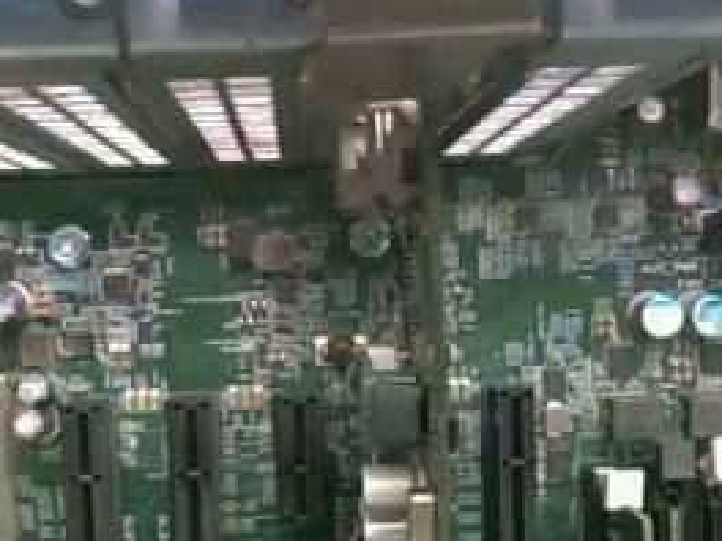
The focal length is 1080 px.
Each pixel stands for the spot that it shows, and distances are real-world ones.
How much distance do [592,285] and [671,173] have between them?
27mm

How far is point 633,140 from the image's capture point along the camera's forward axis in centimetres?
21.5

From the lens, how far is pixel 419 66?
120 mm

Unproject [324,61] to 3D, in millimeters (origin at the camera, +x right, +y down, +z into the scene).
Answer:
(-4, -22, 113)

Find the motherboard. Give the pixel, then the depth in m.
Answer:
[138, 296], 0.210 m

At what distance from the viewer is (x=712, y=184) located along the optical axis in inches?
8.46

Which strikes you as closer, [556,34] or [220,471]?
[556,34]

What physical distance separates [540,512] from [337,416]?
0.045 meters

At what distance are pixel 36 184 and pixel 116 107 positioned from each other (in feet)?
0.275

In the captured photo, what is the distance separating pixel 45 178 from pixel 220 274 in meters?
0.039

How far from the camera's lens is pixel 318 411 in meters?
0.207

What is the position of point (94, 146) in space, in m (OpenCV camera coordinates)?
(-0.042, -0.019, 0.170)

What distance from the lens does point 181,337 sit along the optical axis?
210 mm

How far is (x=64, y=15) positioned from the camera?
0.335 feet

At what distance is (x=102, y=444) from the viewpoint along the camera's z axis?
0.206 m

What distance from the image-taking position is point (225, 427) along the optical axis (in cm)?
21.0

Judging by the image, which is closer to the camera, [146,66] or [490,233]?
[146,66]

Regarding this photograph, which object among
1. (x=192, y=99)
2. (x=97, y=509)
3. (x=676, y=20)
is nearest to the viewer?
(x=676, y=20)
